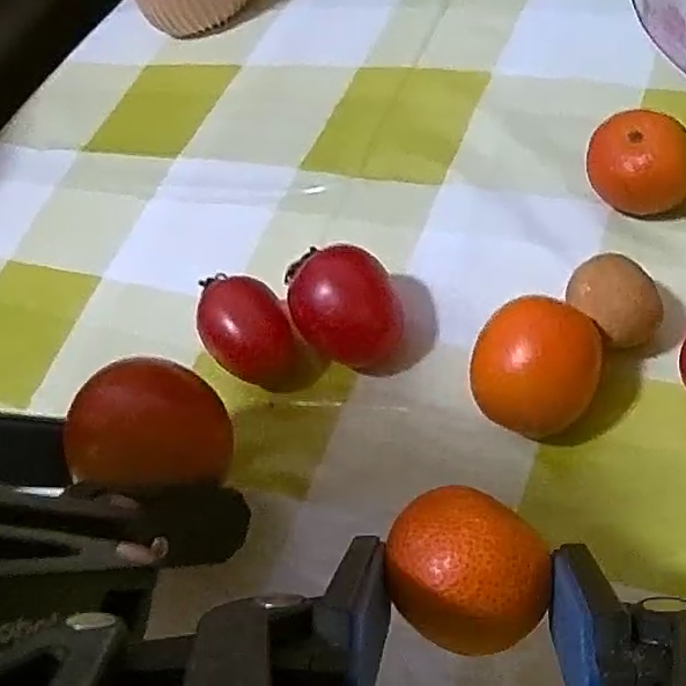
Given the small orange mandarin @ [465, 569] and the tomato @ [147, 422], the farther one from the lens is the tomato.
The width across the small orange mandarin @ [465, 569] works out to 3.0 cm.
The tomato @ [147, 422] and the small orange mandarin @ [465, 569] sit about 10.1 cm from each other.
